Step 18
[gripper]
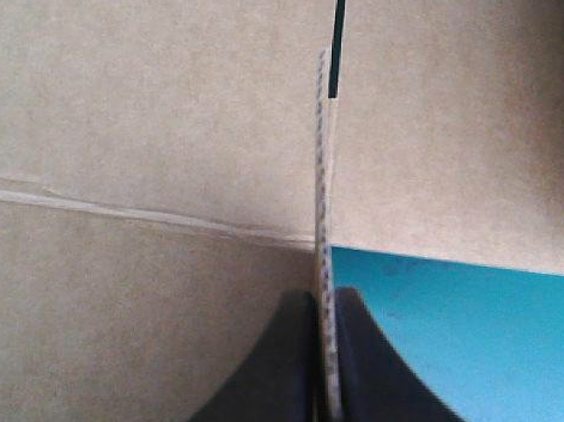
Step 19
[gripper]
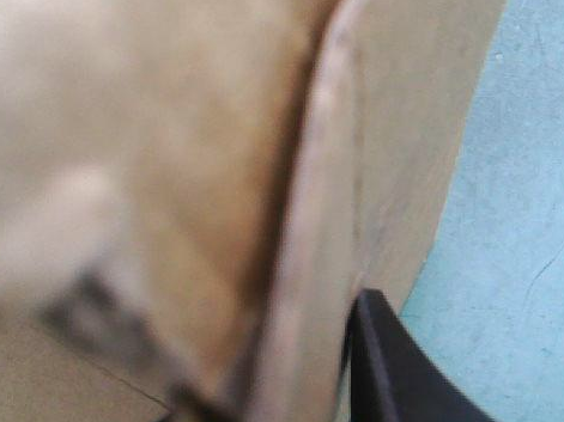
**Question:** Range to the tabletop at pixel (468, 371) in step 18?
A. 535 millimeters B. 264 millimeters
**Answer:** B. 264 millimeters

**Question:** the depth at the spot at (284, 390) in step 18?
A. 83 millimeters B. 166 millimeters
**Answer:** A. 83 millimeters

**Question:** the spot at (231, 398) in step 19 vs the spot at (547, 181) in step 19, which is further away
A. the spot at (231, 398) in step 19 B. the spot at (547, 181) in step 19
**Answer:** B. the spot at (547, 181) in step 19

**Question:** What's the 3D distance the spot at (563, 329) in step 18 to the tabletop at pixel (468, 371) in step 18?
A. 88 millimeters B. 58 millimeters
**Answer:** B. 58 millimeters

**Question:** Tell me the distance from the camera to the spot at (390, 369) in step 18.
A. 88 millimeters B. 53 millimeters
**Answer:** A. 88 millimeters

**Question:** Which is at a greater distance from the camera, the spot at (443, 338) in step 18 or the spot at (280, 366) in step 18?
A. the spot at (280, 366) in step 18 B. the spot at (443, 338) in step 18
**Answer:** B. the spot at (443, 338) in step 18

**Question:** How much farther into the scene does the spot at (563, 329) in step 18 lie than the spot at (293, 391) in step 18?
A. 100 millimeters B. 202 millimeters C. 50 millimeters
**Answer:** B. 202 millimeters

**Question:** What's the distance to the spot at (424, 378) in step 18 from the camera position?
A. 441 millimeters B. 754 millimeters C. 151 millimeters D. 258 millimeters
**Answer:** D. 258 millimeters

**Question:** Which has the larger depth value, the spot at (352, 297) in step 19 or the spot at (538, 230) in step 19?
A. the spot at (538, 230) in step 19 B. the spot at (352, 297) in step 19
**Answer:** A. the spot at (538, 230) in step 19

